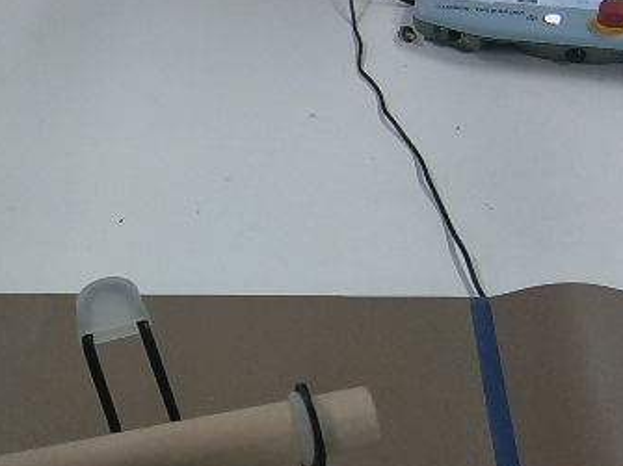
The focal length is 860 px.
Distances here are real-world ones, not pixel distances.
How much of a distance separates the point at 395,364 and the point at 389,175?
0.298 metres

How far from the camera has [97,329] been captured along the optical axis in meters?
0.241

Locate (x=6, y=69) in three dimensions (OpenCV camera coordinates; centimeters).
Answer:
(-29.8, -16.0, 83.4)

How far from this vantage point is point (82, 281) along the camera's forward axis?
0.617 meters

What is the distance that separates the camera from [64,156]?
0.731 metres

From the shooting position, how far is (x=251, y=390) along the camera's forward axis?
41.6 centimetres

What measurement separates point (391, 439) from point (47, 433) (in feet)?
0.531

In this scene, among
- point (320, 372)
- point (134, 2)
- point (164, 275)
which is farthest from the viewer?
point (134, 2)

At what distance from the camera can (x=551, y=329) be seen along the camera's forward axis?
44.3 centimetres

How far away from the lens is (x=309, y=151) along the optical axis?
2.392 ft

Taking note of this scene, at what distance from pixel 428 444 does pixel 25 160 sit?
0.474 metres

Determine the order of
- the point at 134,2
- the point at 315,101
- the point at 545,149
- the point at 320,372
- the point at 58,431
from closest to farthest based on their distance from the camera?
the point at 58,431 < the point at 320,372 < the point at 545,149 < the point at 315,101 < the point at 134,2

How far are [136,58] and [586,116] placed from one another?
0.416 m

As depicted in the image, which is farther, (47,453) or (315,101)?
(315,101)

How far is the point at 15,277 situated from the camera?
62.1cm

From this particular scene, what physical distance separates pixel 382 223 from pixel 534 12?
0.290 metres

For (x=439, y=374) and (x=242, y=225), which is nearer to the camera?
(x=439, y=374)

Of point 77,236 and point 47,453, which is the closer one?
point 47,453

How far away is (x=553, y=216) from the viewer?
2.182 feet

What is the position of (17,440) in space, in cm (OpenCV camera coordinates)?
(-13.9, 9.8, 39.4)

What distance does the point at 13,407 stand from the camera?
0.408 m

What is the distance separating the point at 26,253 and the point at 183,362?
0.264 meters

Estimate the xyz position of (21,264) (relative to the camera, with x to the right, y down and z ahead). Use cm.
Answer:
(-21.7, 2.3, 63.1)
